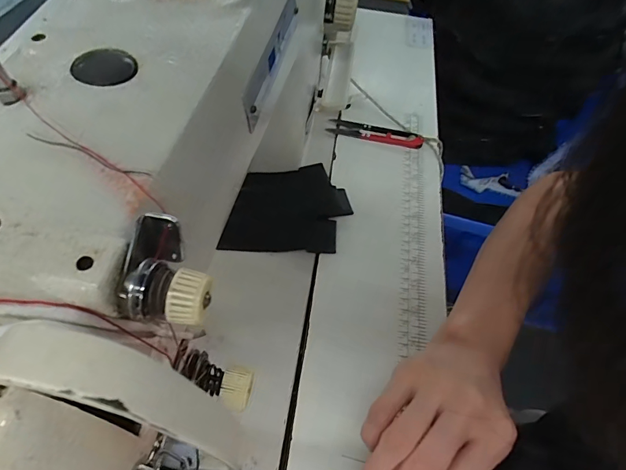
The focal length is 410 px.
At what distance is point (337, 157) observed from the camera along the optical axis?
433 millimetres

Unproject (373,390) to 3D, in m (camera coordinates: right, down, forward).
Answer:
(0.044, 0.115, 0.300)

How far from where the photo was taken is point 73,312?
0.10 meters

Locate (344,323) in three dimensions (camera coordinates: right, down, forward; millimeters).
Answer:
(26, 71, 328)

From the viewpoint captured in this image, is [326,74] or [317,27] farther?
[326,74]

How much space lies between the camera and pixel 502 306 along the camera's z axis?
1.015 ft

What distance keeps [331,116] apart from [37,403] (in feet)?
1.37

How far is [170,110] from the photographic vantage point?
0.14 meters

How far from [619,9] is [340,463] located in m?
0.77

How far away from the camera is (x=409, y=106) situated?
2.309ft

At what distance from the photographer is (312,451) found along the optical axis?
0.900 ft

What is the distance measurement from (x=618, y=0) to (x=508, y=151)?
271 millimetres

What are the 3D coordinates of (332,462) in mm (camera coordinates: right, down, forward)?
(13, 151, 271)

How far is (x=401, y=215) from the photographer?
0.40 meters

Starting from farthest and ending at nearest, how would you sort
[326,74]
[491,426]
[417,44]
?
[417,44] > [326,74] > [491,426]

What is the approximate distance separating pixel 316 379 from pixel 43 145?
24.3 cm

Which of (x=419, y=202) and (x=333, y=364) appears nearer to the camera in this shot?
(x=333, y=364)

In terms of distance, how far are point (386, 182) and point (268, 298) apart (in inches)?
6.99

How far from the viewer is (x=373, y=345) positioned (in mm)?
321

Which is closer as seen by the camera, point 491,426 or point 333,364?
point 491,426

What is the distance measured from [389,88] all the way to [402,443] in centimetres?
57.7

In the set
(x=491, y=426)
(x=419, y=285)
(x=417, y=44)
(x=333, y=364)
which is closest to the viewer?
(x=491, y=426)

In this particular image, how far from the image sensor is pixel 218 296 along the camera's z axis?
1.072ft
